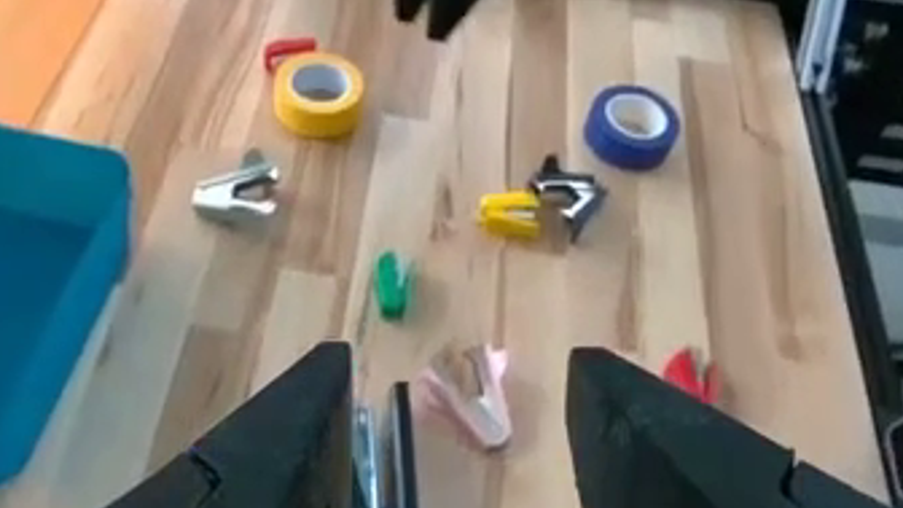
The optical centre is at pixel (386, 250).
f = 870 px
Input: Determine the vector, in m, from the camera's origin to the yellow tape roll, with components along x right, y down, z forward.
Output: (-0.049, -0.114, 0.620)
